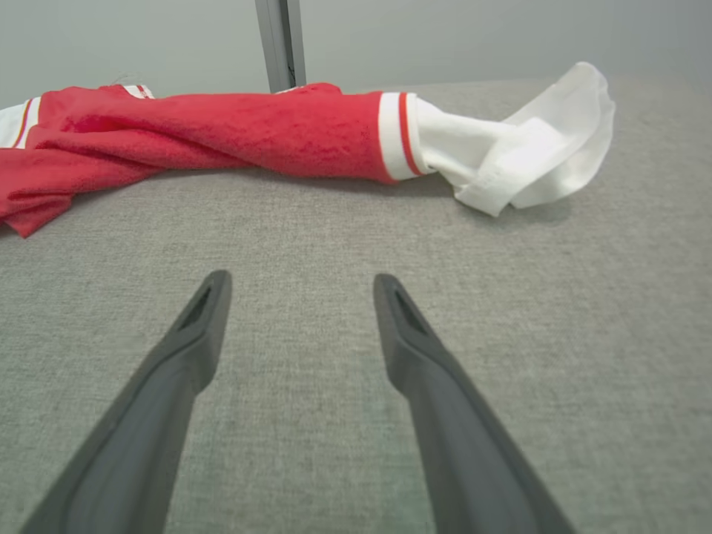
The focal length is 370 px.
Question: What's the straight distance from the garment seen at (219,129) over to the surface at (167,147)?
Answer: 38 mm

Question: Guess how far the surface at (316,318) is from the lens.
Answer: 139 mm

